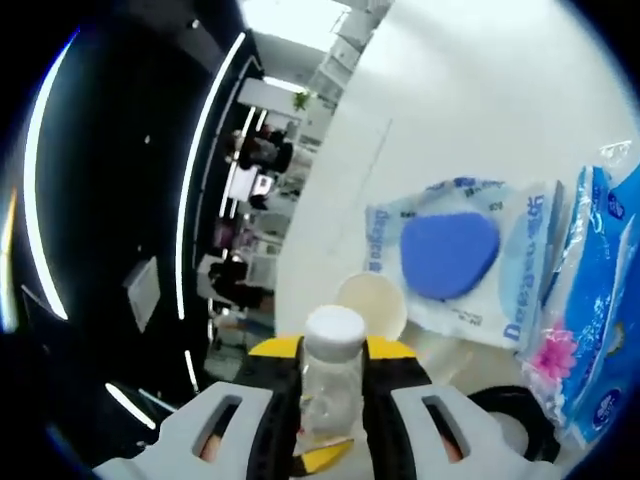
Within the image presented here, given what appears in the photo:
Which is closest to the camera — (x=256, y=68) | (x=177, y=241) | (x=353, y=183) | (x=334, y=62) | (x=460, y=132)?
(x=460, y=132)

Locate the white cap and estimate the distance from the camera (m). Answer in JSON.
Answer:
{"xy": [333, 326], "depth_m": 0.100}

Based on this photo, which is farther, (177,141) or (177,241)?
(177,241)

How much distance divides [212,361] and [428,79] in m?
5.679

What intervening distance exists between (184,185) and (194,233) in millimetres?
1619

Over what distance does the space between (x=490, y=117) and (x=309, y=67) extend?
17.551ft

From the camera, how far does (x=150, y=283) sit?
2.317 m

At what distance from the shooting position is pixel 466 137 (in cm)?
16.1

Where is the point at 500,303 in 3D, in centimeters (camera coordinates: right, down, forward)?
(10.7, 3.7, 9.8)

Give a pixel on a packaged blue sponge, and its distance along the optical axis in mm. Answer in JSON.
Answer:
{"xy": [450, 254], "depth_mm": 150}

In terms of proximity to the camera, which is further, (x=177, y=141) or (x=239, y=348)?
(x=239, y=348)

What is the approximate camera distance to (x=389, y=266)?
22.8 cm

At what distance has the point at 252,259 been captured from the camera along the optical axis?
2669 mm

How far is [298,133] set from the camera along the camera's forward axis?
2709 mm

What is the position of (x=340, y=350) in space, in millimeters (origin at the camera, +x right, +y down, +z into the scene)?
(5, 52, 94)

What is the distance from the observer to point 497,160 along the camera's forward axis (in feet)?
0.414

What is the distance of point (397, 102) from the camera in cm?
30.8

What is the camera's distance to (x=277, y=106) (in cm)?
454.3

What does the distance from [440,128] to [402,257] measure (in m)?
0.161
